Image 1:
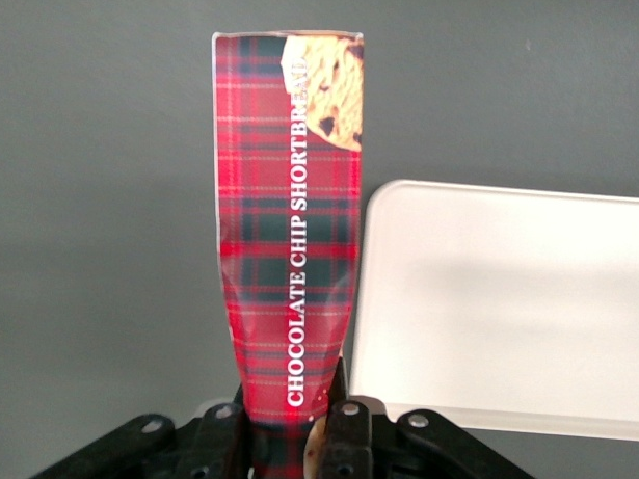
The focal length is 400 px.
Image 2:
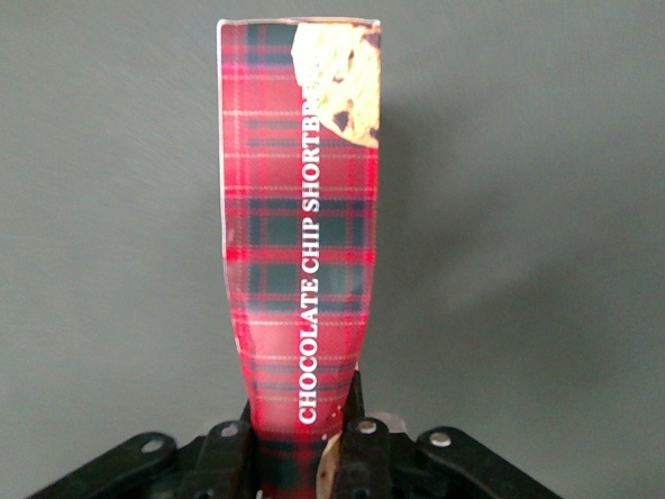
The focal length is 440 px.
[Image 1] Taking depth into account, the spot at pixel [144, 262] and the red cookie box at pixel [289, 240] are 36.1 cm apart.
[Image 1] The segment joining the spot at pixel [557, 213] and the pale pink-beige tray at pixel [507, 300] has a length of 10.1 cm.
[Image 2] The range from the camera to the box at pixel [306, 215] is 10.9 cm.
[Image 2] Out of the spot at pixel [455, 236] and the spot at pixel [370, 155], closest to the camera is the spot at pixel [370, 155].
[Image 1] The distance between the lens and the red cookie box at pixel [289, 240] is 10.8 cm.
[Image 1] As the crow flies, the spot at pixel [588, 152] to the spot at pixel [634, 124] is 4.6 cm.
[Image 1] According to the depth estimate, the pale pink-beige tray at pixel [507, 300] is 42.0 cm from the camera.
